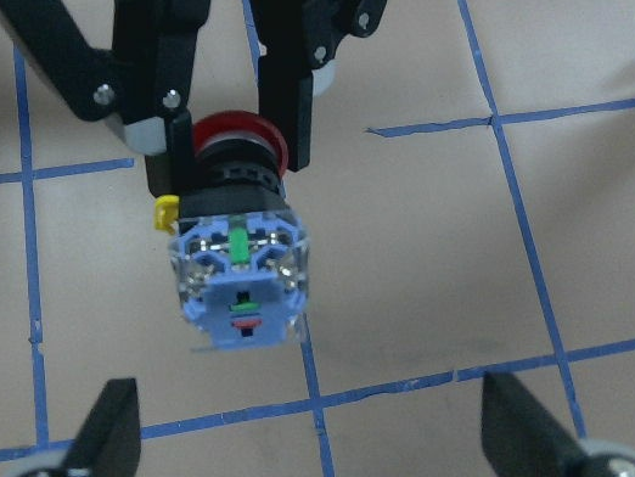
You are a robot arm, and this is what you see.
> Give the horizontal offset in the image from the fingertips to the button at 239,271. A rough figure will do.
2 centimetres to the left
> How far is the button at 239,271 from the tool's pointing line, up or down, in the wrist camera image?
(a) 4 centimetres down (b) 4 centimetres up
(b) 4 centimetres up
